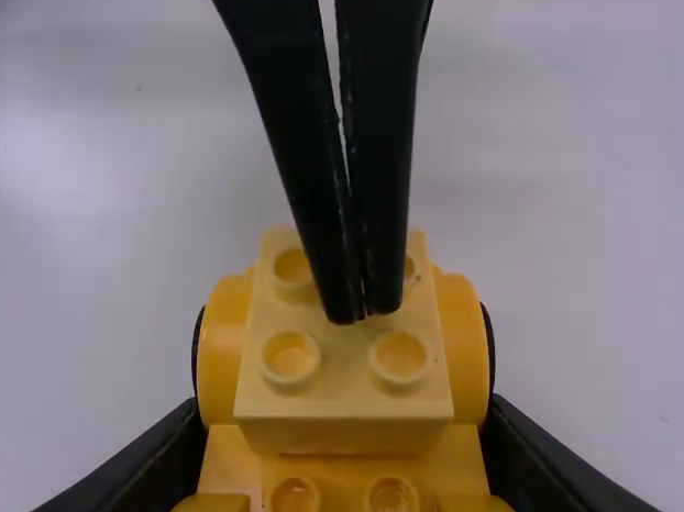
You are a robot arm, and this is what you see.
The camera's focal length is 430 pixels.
How far away does the surface at column 147, row 255 sit from the point where this was shot (centimeters)? Tell me briefly. About 14.0 centimeters from the camera.
How far away does the surface at column 429, row 338 sit from the point where this was shot (centimeters)? Tell me briefly. About 6.7 centimeters from the camera.
How far away does the surface at column 59, row 503 sit from the point where this was shot (centimeters)? Tell me briefly. About 5.4 centimeters from the camera.
How far away does the surface at column 268, row 502 sit from the point where this was shot (centimeters)? Tell me briefly. About 6.7 centimeters from the camera.
How far away does the surface at column 411, row 76 sit from the point where this was shot (centimeters)? Tell me briefly. About 4.8 centimeters from the camera.
